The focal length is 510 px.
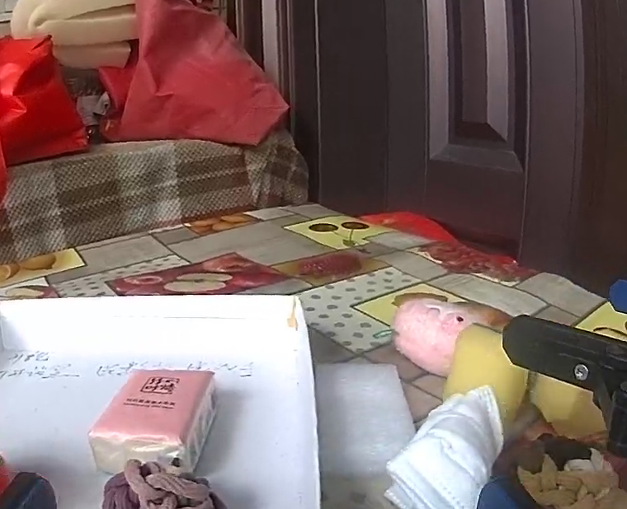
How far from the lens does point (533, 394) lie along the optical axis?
26.6 cm

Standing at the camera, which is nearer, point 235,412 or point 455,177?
point 235,412

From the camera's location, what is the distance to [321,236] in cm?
66.8

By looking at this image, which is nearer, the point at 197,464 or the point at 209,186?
the point at 197,464

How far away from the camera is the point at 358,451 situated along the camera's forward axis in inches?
9.07

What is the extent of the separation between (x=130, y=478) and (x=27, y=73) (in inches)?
27.31

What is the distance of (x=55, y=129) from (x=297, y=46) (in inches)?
19.24

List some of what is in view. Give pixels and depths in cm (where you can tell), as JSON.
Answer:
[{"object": "brown braided band", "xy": [570, 476]}, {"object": "white tray", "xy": [306, 464]}, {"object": "pink plush pig", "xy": [438, 324], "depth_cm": 33.5}, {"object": "rolled white cloth", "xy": [446, 464], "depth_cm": 19.8}, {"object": "pink tissue pack", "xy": [157, 418], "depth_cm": 22.8}]

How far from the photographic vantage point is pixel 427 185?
3.253 ft

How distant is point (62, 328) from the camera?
35.3 centimetres

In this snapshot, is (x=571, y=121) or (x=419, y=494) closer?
(x=419, y=494)

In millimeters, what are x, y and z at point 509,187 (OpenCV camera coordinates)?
(342, -127, 844)

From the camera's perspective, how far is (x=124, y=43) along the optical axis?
0.825 metres

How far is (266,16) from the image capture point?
3.169 feet

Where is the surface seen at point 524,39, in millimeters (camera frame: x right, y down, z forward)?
(359, -378, 761)

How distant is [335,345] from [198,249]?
30.3 centimetres

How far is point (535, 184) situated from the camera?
2.590 ft

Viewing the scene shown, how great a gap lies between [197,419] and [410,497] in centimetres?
11.2
